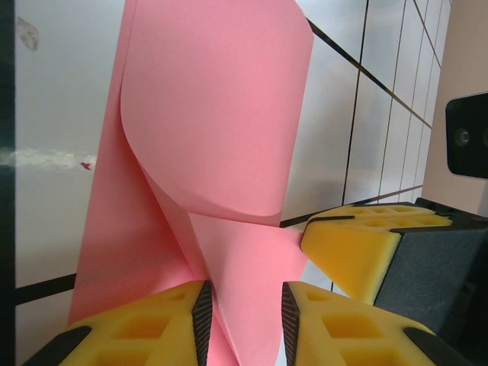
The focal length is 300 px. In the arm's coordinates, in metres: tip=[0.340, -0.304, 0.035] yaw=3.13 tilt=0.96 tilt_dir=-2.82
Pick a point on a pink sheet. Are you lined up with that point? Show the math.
Pink sheet: pixel (207, 87)
Where the gripper would land if lowered vertically: (199, 275)
Gap right in the picture ~ 0.007 m
Gap up in the picture ~ 0.064 m
Picture right, in the arm's axes = (cos(yaw), sin(yaw)) = (cos(3.13), sin(3.13)) = (-1.000, 0.012)
Picture up, in the arm's axes = (-sin(yaw), cos(yaw)) = (-0.012, -1.000)
Move = gap right * picture right + gap up * picture up = 0.007 * (-1.000, 0.012) + 0.064 * (-0.012, -1.000) = (-0.008, -0.064) m
Goal = tip + move = (0.340, -0.304) + (-0.008, -0.064) = (0.332, -0.368) m
Length of the move = sqrt((-0.008)**2 + (-0.064)**2) = 0.064 m
Lined up (within 0.02 m)? 0.064 >= 0.02, so no
